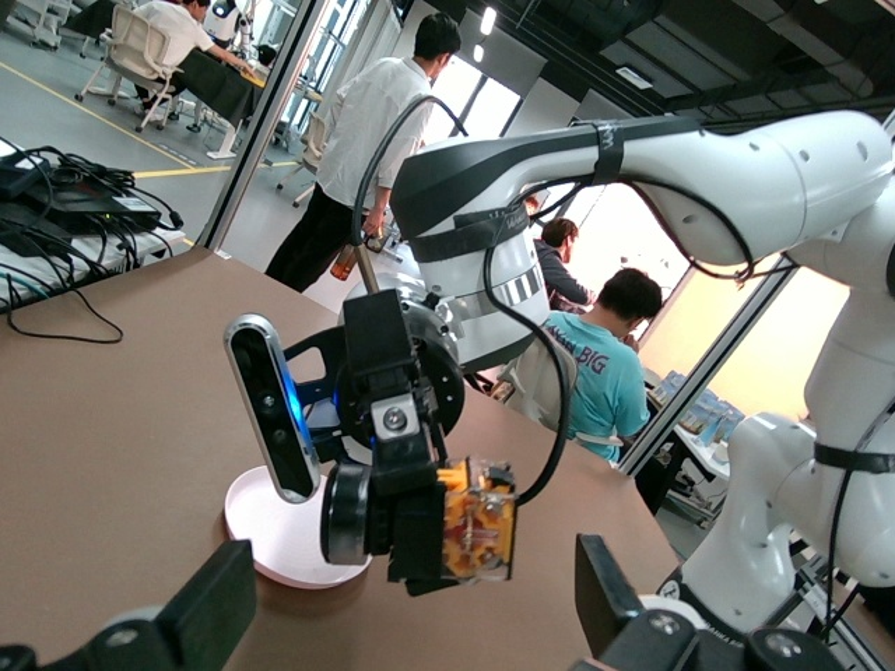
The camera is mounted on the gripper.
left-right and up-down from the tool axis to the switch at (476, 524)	right by 0.02 m and down by 0.05 m
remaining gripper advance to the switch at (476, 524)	0.13 m
